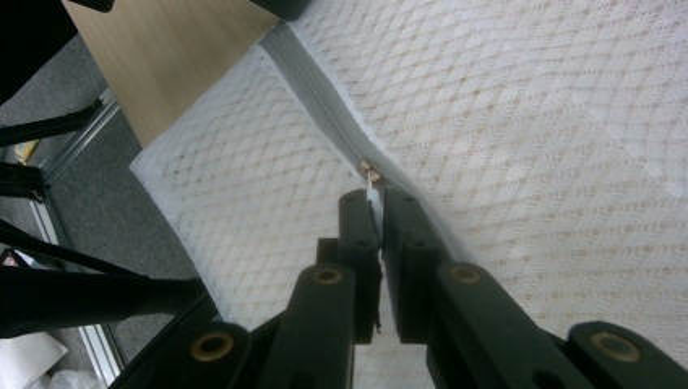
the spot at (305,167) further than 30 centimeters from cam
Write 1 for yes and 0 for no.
0

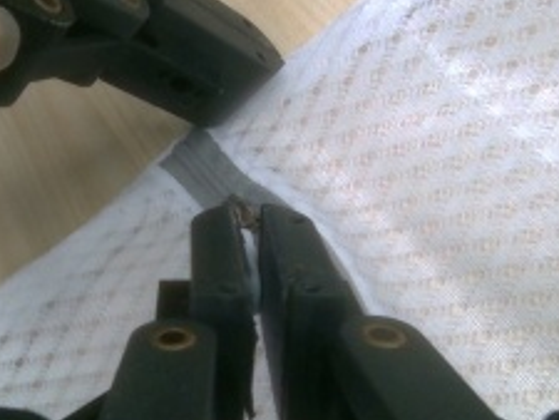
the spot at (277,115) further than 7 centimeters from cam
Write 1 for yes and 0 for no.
1

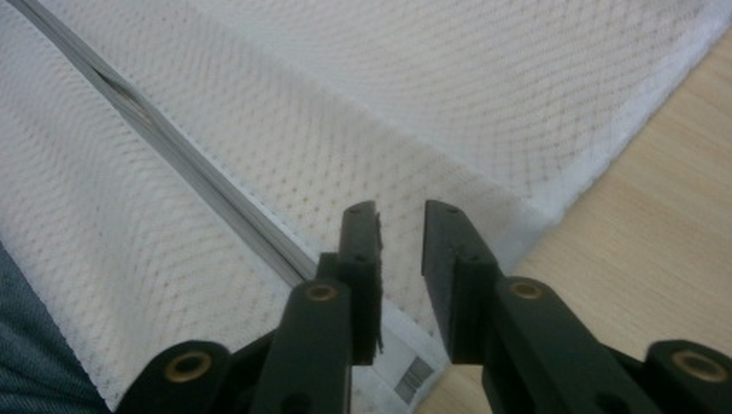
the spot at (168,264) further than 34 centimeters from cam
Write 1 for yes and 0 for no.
0

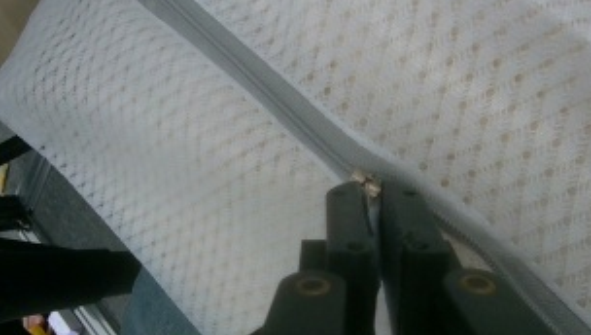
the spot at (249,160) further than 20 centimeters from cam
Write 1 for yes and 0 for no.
0

